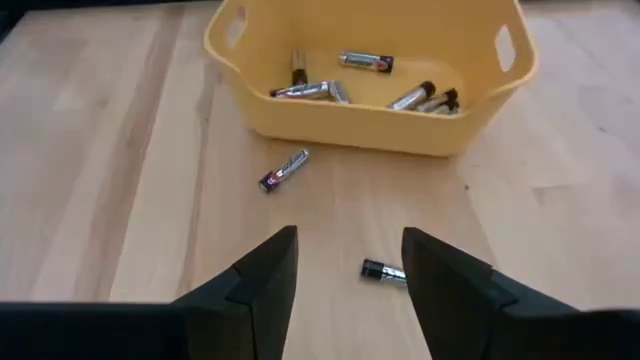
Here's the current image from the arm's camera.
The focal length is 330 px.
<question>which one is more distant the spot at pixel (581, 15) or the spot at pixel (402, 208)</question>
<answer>The spot at pixel (581, 15).</answer>
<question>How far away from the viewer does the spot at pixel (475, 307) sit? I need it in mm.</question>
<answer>Around 65 mm.</answer>
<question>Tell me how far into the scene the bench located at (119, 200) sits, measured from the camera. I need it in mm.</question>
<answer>Around 226 mm.</answer>
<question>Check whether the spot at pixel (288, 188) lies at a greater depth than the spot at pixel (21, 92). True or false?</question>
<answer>False.</answer>
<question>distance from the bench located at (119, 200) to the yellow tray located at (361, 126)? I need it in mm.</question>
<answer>Around 177 mm.</answer>
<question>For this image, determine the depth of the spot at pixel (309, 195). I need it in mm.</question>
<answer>Around 226 mm.</answer>
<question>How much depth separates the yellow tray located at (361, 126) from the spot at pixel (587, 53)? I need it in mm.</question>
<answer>Around 97 mm.</answer>
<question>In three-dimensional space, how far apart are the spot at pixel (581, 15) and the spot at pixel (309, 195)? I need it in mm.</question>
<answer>Around 381 mm.</answer>
